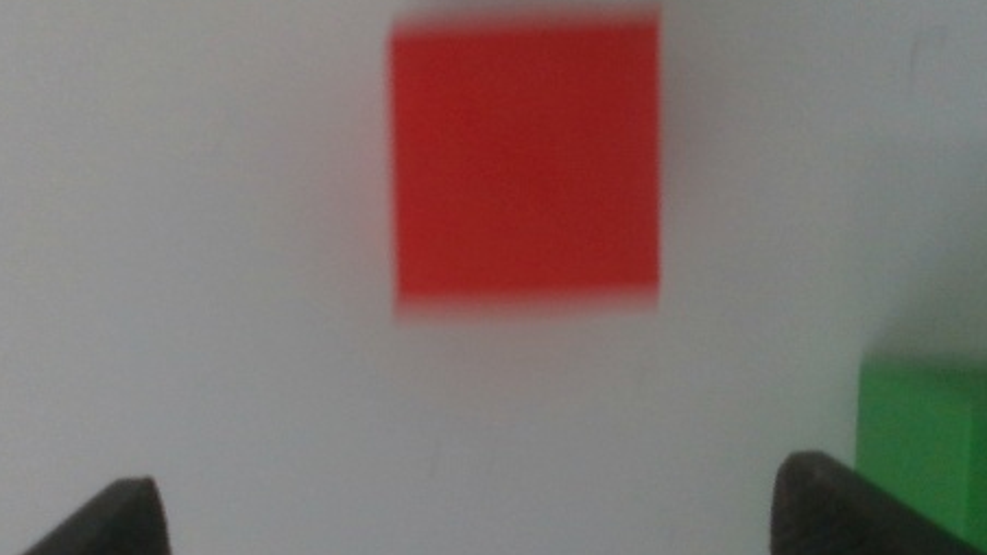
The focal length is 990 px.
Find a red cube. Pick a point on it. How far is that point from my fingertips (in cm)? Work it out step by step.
Where the fingertips would meet: pixel (487, 533), depth ≈ 11.9 cm
Red cube: pixel (525, 92), depth ≈ 17.8 cm
Forward = object depth - fingertip depth = 17.8 - 11.9 = 5.9 cm
Right of the fingertips ≈ 0.9 cm
Down from the fingertips ≈ -6.5 cm
Total distance = √(forward² + right² + down²) = √(5.9² + 0.9² + (-6.5)²) = 8.8 cm
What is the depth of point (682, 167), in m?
0.23
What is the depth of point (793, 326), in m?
0.23
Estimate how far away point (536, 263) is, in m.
0.18
